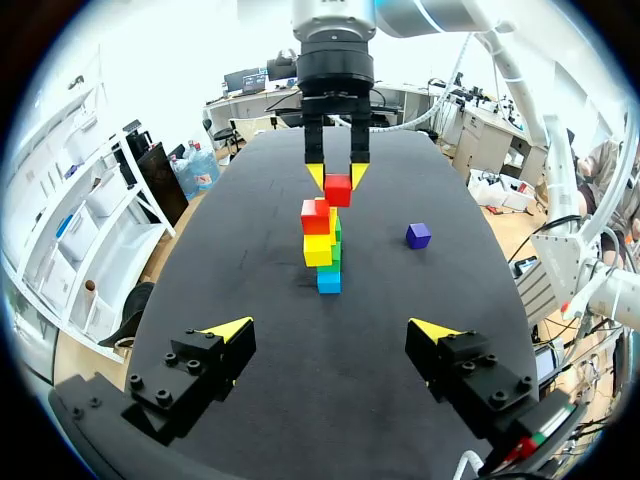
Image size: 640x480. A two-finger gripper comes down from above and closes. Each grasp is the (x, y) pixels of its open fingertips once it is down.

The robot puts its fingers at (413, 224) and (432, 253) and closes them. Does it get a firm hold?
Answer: Yes

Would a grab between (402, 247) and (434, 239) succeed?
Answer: Yes

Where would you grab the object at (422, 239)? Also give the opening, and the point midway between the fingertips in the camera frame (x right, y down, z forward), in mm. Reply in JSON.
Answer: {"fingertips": [[399, 242], [432, 236]], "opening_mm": 66, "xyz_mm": [150, -8, 341]}

